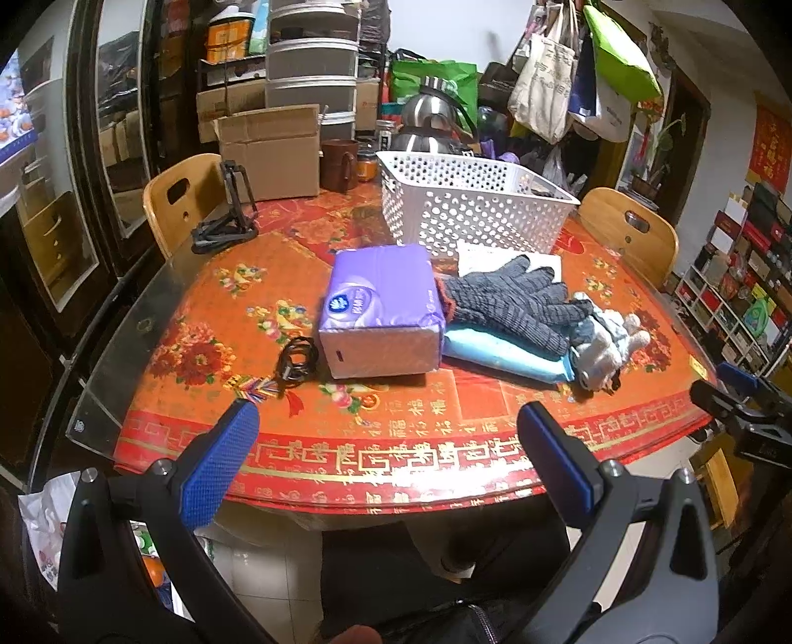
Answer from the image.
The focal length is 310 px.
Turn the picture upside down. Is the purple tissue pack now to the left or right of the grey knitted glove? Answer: right
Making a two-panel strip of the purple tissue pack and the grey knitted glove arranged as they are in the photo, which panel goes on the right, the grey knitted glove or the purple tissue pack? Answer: the grey knitted glove
